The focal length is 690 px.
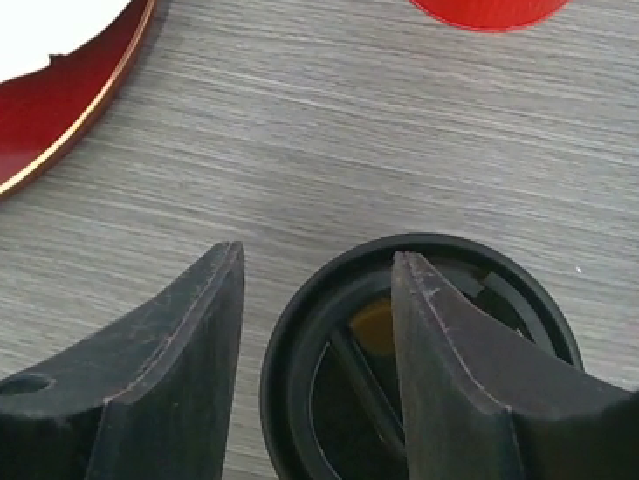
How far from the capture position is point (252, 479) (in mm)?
294

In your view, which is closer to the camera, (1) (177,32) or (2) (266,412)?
(2) (266,412)

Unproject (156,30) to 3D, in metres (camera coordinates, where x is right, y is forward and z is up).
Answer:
(-0.081, 0.332, 0.104)

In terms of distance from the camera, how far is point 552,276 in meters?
0.302

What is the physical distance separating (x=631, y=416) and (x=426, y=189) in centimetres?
27.4

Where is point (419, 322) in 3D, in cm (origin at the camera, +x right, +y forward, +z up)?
(1.5, 10.6, -1.2)

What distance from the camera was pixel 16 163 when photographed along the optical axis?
31.6 centimetres

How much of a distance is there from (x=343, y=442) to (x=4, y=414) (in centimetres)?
13.8

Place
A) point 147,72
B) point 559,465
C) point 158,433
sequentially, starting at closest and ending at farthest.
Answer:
point 559,465 → point 158,433 → point 147,72

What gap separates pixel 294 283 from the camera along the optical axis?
0.307 m

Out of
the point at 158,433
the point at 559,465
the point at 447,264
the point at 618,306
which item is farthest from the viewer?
the point at 618,306

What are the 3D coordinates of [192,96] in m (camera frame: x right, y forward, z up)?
(-0.061, 0.325, 0.069)

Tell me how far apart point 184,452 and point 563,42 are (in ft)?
0.959

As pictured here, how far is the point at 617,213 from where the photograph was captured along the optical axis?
12.01 inches

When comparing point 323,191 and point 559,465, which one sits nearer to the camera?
point 559,465

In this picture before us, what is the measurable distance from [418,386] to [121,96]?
0.261 metres

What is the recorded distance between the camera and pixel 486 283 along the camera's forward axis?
0.173 m

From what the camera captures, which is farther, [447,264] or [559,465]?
[447,264]

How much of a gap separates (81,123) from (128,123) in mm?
29

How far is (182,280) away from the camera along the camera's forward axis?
125 millimetres

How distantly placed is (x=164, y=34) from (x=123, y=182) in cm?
7.7

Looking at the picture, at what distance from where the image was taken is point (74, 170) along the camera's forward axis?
0.321 meters

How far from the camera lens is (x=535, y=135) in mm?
313
